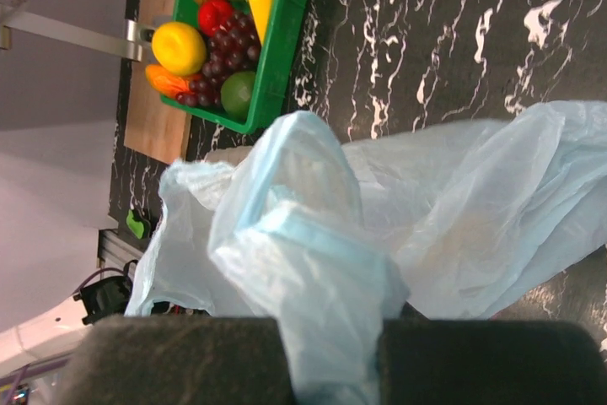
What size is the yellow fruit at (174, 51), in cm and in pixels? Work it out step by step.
Actual size: about 7.1 cm
Edges: (162, 65), (196, 30)
Size in the image = sqrt((196 - 162)^2 + (65 - 30)^2) = 49 px
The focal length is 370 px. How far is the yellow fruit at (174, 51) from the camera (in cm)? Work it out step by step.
Depth = focal length * actual size / size in the image = 370 * 7.1 / 49 = 53.6 cm
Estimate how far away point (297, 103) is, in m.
0.524
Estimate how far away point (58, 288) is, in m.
0.836
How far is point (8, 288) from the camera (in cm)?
76.2
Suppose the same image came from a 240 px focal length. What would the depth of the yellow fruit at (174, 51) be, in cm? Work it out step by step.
Depth = focal length * actual size / size in the image = 240 * 7.1 / 49 = 34.8 cm
